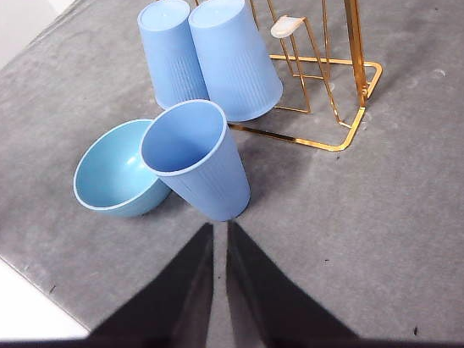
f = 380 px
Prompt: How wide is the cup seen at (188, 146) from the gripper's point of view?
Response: roughly 7.2 cm

